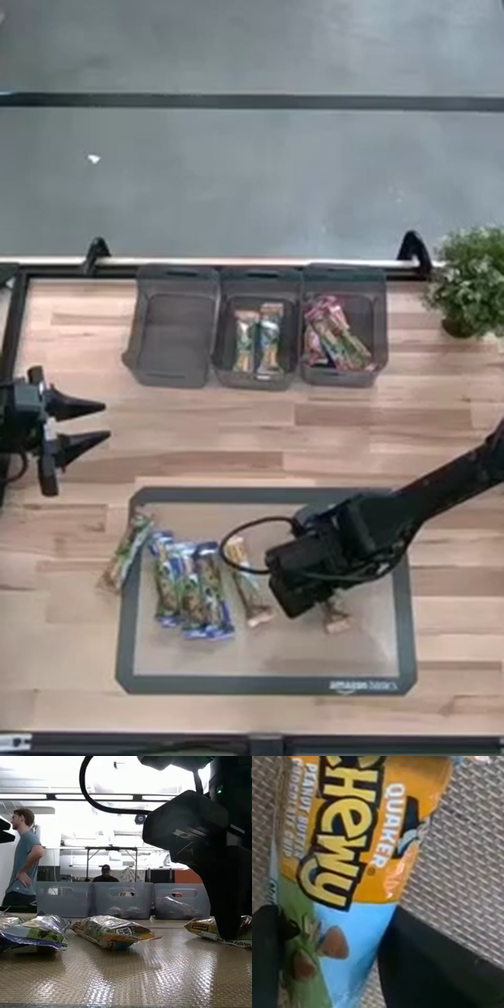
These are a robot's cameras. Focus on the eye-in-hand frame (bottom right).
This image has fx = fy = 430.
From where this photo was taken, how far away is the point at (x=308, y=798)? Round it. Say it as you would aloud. Eight centimetres
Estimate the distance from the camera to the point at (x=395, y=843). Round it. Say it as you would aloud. Nine centimetres
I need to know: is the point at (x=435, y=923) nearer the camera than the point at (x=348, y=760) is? No
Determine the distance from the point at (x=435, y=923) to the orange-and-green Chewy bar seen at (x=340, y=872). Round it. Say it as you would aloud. Four centimetres
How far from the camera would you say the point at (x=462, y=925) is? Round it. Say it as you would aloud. Twelve centimetres
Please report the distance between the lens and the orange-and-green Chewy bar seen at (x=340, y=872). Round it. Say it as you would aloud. Eight centimetres
